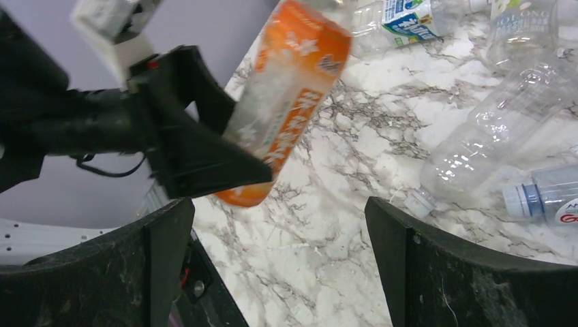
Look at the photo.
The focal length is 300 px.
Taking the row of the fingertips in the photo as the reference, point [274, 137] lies above it.
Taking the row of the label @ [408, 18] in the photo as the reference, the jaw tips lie below it.
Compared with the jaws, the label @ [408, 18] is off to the right.
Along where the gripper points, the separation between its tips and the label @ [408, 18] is 13.4in.
